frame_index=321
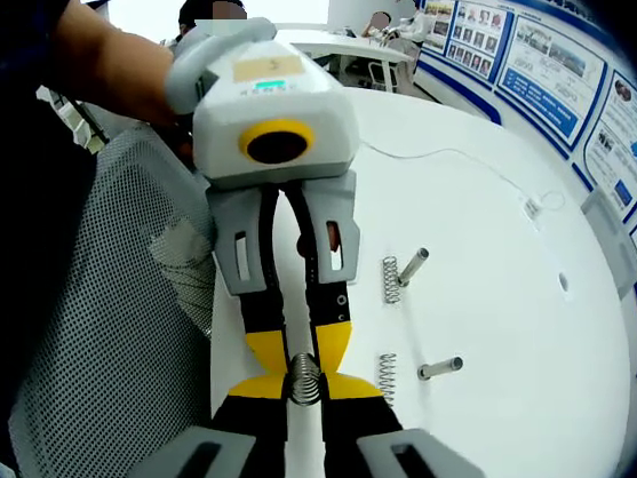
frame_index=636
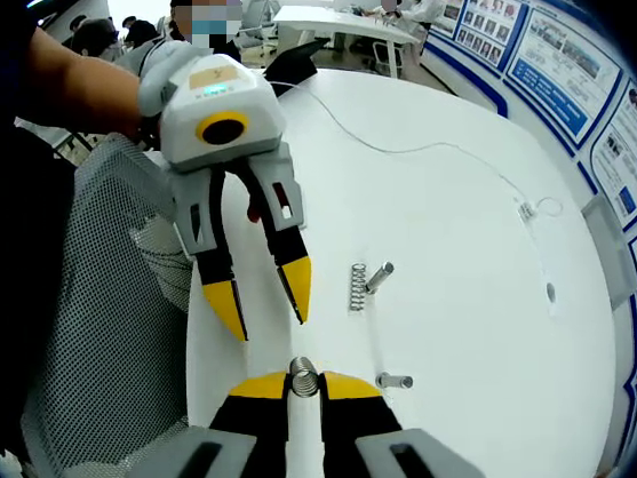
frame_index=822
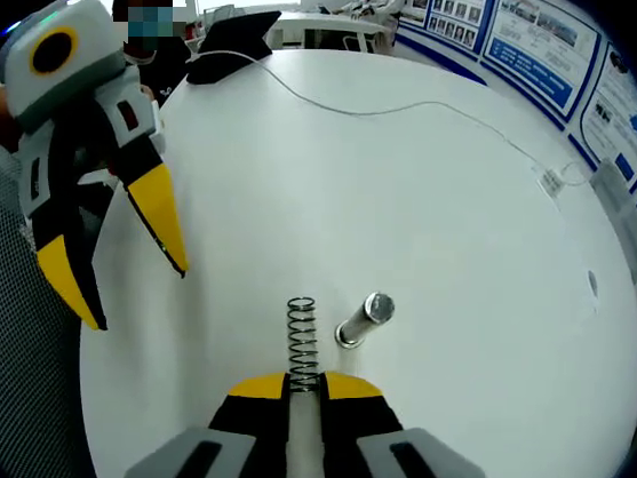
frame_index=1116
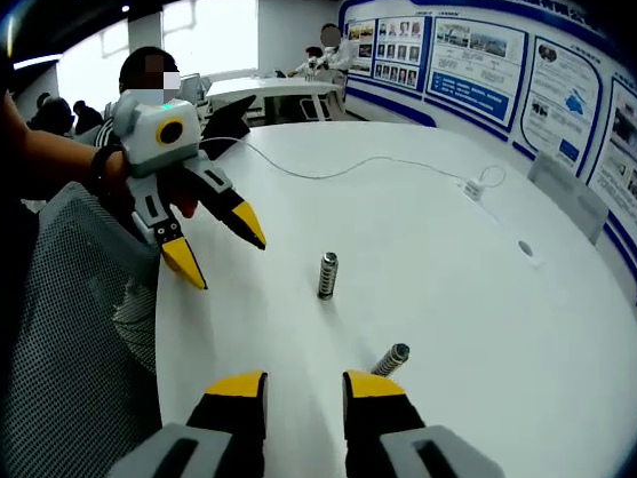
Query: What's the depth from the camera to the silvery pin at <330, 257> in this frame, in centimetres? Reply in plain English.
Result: The distance between the lens and the silvery pin at <330, 257> is 21.2 cm.
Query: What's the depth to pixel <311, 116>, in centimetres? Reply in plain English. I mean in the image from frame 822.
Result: The depth of pixel <311, 116> is 25.3 cm.
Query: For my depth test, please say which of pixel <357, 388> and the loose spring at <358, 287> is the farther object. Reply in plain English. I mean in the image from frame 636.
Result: Checking pixel <357, 388> against the loose spring at <358, 287>, the farther from the camera turns out to be the loose spring at <358, 287>.
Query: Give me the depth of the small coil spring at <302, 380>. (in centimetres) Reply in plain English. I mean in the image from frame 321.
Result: Measured from the camera, the small coil spring at <302, 380> is 11.1 cm away.
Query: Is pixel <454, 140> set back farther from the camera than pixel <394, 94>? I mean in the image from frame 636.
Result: No
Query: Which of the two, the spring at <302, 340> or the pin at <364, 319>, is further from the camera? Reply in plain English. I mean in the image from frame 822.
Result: Of the pair the spring at <302, 340> and the pin at <364, 319>, the one farther out is the spring.
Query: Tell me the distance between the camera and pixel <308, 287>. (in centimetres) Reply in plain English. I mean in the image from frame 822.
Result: From the lens, pixel <308, 287> is about 14.3 cm away.
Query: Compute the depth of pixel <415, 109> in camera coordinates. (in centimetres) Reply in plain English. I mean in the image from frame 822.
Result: The distance between the lens and pixel <415, 109> is 30.0 cm.
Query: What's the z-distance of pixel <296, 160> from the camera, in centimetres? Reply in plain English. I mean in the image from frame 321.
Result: From the lens, pixel <296, 160> is about 10.3 cm away.
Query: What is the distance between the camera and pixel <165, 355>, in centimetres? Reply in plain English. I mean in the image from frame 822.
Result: The camera is separated from pixel <165, 355> by 11.0 cm.
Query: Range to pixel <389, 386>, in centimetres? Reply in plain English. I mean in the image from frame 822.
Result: The distance between the lens and pixel <389, 386> is 11.3 cm.
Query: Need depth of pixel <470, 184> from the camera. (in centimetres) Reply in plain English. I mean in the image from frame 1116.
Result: The picture puts pixel <470, 184> at a depth of 43.0 cm.
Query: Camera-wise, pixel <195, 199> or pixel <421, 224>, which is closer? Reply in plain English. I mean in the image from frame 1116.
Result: Comparing how far pixel <195, 199> and pixel <421, 224> are from the camera, the nearer is pixel <195, 199>.
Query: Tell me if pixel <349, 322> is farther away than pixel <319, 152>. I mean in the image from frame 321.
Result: Yes
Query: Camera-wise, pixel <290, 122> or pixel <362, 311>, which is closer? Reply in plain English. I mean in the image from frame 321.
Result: Of pixel <290, 122> and pixel <362, 311>, the shallower in depth is pixel <290, 122>.
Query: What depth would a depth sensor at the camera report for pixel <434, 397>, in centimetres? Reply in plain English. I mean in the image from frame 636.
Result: The depth at pixel <434, 397> is 20.4 cm.
